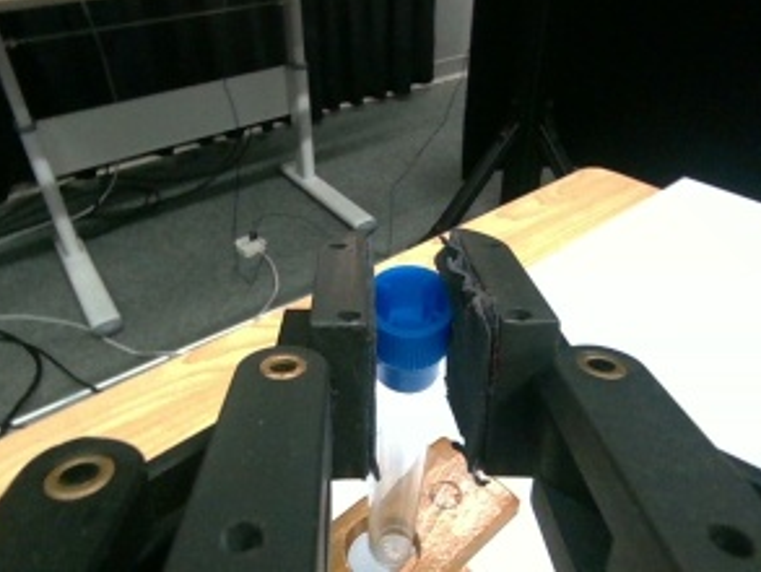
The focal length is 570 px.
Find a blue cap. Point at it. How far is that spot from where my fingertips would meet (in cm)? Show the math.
Where the fingertips would meet: pixel (407, 293), depth ≈ 11.2 cm
Blue cap: pixel (411, 292), depth ≈ 9.8 cm
Ahead = object depth - fingertip depth = 9.8 - 11.2 = -1.4 cm
Right of the fingertips ≈ -0.1 cm
Down from the fingertips ≈ -0.1 cm
Straight-line distance = √(ahead² + right² + down²) = √((-1.4)² + (-0.1)² + (-0.1)²) = 1.4 cm
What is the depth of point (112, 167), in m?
1.939
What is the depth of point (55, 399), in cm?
115.3
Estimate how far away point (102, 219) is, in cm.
173.6
